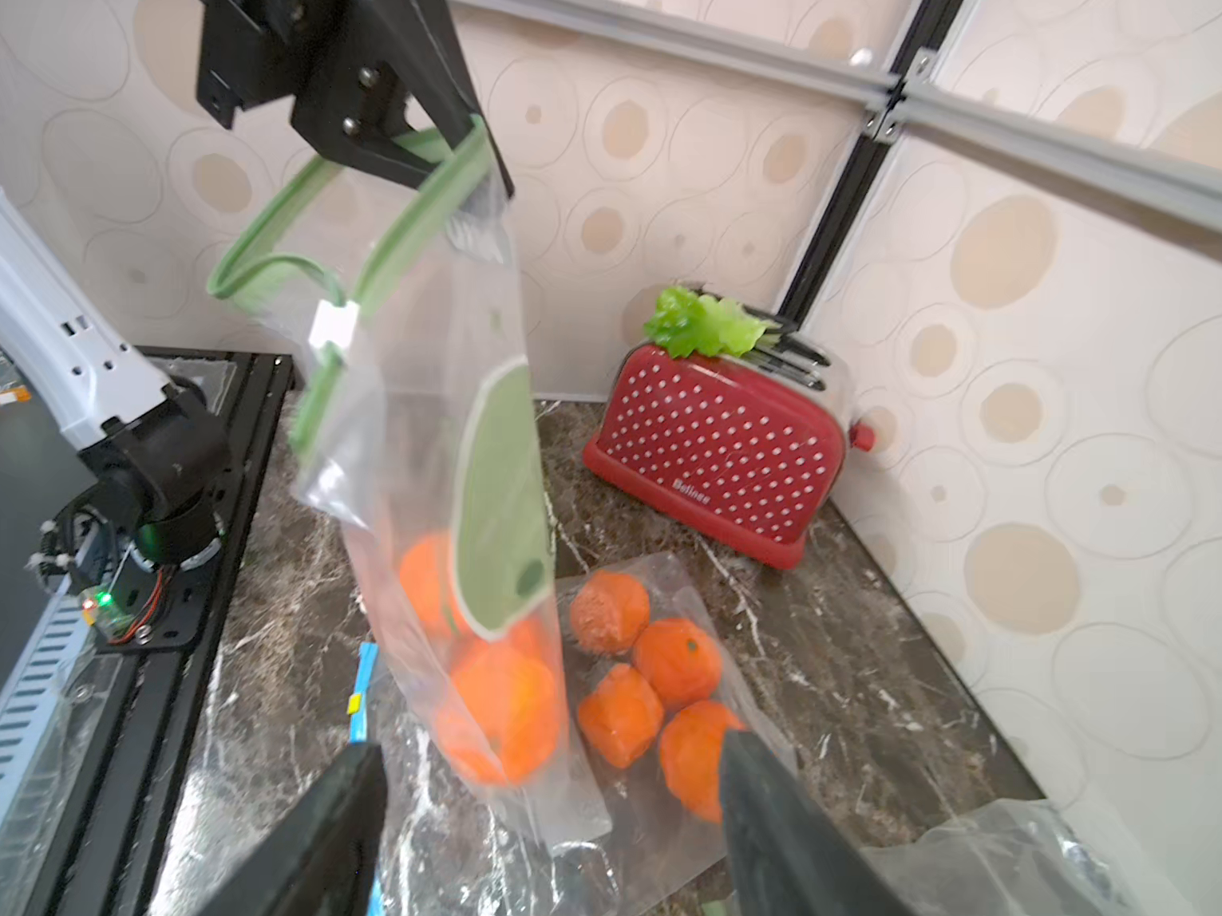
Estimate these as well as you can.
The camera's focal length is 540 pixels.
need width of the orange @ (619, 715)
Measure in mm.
61 mm
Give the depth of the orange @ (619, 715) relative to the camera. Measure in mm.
408 mm
